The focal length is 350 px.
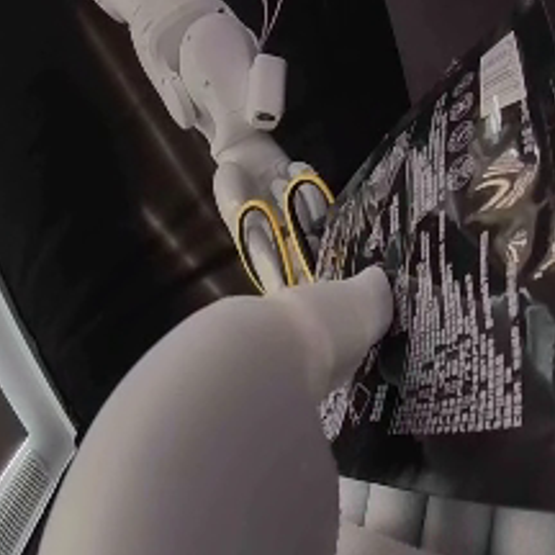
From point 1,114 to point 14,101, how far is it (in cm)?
8.4

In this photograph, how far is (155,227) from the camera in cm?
121.4

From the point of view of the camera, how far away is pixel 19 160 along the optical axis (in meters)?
1.181

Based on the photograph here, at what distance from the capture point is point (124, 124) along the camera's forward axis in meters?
1.132

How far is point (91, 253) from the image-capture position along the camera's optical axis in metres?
1.251

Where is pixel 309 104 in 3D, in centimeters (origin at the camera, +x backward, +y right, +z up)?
(-117.6, 10.7, 48.5)

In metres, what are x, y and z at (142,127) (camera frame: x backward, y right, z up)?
(-1.131, -0.458, 0.423)

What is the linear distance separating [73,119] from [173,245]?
0.542 m

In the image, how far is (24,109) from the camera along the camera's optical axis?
1.130 m

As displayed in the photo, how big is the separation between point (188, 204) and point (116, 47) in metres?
0.518

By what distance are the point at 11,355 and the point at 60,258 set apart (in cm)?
43.3

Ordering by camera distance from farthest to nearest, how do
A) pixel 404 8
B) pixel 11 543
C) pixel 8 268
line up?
pixel 8 268 > pixel 11 543 > pixel 404 8

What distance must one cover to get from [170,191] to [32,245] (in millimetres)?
665

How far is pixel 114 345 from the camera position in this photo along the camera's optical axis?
1348mm

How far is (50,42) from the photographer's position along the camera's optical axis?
1067 mm

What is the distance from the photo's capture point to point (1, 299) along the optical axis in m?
1.281

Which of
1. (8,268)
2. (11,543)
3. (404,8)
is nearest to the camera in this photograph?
(404,8)

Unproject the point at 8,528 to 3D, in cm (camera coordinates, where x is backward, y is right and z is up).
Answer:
(-97.1, -106.5, -72.2)

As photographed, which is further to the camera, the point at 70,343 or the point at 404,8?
the point at 70,343

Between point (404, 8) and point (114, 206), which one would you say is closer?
point (404, 8)

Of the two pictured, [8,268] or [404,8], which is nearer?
[404,8]

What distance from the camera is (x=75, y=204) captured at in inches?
47.59

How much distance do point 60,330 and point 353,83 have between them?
1407 mm
